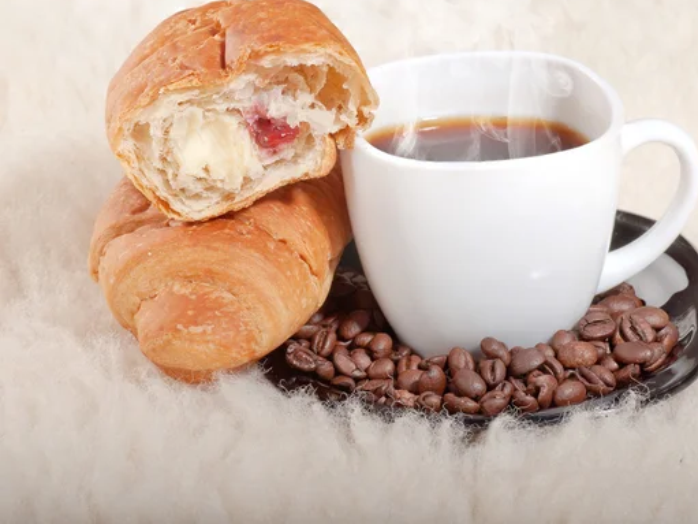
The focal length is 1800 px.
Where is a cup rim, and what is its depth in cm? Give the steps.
Location: (504, 162)
Edge pixels: (357, 134), (619, 96)
Span in the image = sqrt((619 - 357)^2 + (134 - 96)^2) = 265 px
Physical span: about 8.2 cm
Distance = focal length * physical span / span in the image = 1800 * 8.2 / 265 = 55.7 cm
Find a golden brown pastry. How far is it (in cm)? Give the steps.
Location: (236, 104)
Edge pixels: (114, 148), (359, 60)
Span in the image = sqrt((359 - 114)^2 + (148 - 60)^2) = 260 px
Physical span: about 7.9 cm
Distance = focal length * physical span / span in the image = 1800 * 7.9 / 260 = 54.7 cm
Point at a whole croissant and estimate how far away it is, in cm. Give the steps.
Location: (217, 272)
Edge pixels: (105, 297), (349, 240)
Span in the image = sqrt((349 - 105)^2 + (297 - 240)^2) = 251 px
Physical span: about 7.6 cm
Distance = focal length * physical span / span in the image = 1800 * 7.6 / 251 = 54.5 cm
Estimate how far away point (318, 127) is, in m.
0.550
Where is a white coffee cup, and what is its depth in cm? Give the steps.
Location: (500, 208)
Edge pixels: (364, 263), (675, 126)
Span in the image = sqrt((675 - 364)^2 + (263 - 126)^2) = 340 px
Physical span: about 10.5 cm
Distance = focal length * physical span / span in the image = 1800 * 10.5 / 340 = 55.6 cm
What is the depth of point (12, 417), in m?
0.549
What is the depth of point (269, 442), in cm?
53.3
